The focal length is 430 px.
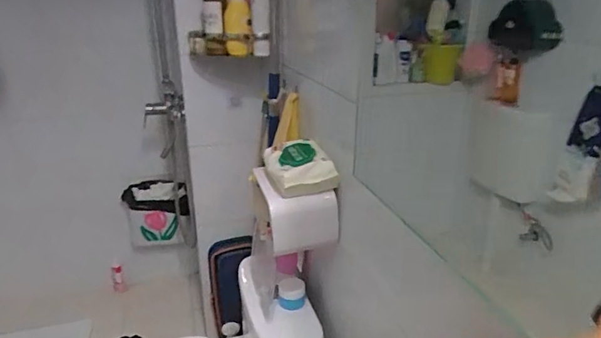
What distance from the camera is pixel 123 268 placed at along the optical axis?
202.2 centimetres

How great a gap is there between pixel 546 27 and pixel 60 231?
2373mm

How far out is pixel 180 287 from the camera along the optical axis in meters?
1.988

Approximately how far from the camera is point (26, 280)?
6.575 feet

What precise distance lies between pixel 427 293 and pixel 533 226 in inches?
47.58

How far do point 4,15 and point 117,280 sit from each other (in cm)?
126.1

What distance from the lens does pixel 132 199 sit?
6.184 ft

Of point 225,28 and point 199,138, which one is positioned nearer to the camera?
point 225,28

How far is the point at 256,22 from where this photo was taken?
1.170 meters

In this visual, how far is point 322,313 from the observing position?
3.341 feet

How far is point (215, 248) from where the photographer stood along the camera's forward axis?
1.599 m

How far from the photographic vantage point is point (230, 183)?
4.909 feet

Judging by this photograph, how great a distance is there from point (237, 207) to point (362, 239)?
707mm

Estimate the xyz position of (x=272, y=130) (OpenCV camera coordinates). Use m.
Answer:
(-0.083, -0.112, 1.250)

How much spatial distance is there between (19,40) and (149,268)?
1147 millimetres

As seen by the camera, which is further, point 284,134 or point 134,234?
point 134,234

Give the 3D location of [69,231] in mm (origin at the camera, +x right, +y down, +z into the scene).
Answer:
(-1084, 296, 2027)

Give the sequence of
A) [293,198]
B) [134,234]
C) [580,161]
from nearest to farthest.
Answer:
[293,198] < [580,161] < [134,234]

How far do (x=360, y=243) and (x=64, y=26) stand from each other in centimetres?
94.2

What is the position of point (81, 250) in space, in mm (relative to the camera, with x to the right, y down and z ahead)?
(-1027, 383, 2025)

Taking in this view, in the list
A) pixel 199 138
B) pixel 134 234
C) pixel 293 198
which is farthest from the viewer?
pixel 134 234

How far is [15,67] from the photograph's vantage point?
131.7 cm

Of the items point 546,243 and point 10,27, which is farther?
point 546,243
